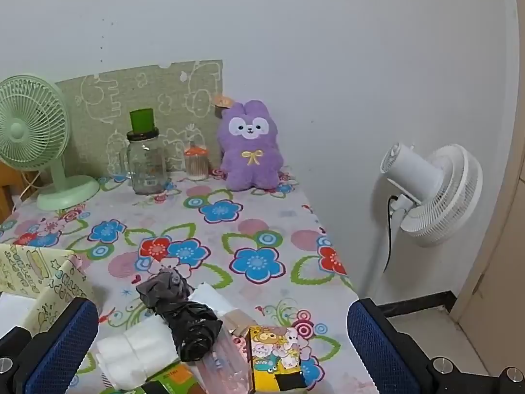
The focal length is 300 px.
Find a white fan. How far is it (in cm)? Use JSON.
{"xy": [439, 187], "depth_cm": 59.3}
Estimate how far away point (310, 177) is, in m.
0.81
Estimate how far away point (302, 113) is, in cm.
72.2
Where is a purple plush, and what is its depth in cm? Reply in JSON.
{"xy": [253, 161], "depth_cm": 63.0}
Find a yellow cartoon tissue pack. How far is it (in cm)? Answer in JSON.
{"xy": [272, 348], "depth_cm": 26.4}
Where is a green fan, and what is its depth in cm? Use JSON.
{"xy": [26, 117], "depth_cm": 47.8}
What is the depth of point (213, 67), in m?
0.66
